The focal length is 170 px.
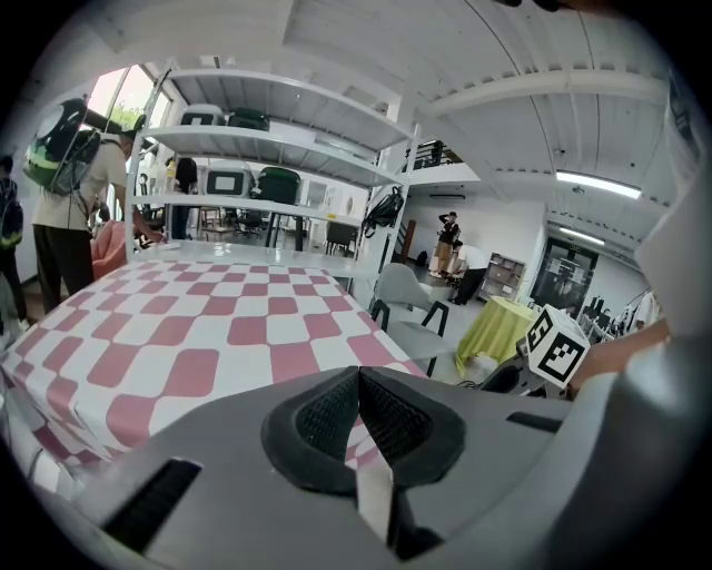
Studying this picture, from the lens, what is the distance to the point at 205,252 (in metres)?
0.966

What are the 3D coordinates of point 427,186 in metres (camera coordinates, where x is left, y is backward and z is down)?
(-2.062, -4.320, -2.859)

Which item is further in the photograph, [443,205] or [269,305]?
[443,205]

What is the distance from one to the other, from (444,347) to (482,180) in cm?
369.0

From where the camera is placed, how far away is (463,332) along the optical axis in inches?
86.22

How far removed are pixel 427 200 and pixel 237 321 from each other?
244.17 inches

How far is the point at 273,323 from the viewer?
0.965 ft

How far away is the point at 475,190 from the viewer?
3697 millimetres

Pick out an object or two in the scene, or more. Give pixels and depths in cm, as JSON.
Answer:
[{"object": "cloth", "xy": [211, 334], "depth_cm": 21.8}]

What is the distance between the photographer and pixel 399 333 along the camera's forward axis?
99.0cm

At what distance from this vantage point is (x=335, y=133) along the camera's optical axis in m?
1.302

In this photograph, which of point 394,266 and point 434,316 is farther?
point 434,316

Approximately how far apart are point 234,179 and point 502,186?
15.741 feet

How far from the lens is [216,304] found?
296mm

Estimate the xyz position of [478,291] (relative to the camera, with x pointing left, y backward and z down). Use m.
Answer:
(-3.219, -3.885, 0.202)

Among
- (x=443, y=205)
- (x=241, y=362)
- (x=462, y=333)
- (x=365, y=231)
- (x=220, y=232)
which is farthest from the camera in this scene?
(x=443, y=205)

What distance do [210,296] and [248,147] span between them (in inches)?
49.39

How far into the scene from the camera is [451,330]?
7.153 ft
